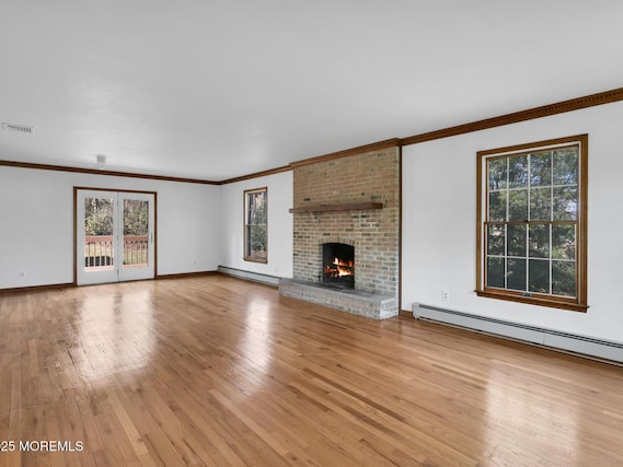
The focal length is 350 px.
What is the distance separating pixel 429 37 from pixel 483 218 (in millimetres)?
2505

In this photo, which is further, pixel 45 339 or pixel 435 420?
pixel 45 339

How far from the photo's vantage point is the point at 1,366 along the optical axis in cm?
332

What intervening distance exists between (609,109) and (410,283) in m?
2.92

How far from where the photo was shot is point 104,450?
6.80ft

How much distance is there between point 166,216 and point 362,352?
6825 mm

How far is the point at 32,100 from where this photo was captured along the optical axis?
11.8 ft

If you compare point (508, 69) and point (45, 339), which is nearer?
point (508, 69)

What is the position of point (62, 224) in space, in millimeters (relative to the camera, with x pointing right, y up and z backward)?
(-5087, 178, -7455)

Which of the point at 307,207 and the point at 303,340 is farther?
the point at 307,207

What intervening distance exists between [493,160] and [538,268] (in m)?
1.35

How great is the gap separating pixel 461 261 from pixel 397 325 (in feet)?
3.78

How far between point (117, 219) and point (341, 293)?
569cm

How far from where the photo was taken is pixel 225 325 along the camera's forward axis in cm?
466

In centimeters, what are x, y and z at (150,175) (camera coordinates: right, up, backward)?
(-376, 136, -845)

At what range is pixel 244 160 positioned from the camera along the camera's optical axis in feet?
21.6

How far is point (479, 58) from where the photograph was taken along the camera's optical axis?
260cm

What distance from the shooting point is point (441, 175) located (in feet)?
15.0

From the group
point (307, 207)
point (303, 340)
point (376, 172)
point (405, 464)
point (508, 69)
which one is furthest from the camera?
point (307, 207)

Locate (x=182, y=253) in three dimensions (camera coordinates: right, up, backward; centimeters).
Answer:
(-327, -50, -910)

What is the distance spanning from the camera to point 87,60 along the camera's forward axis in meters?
2.74

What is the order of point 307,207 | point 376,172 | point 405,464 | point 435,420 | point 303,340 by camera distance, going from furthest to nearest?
point 307,207 → point 376,172 → point 303,340 → point 435,420 → point 405,464

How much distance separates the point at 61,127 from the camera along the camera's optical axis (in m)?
4.53
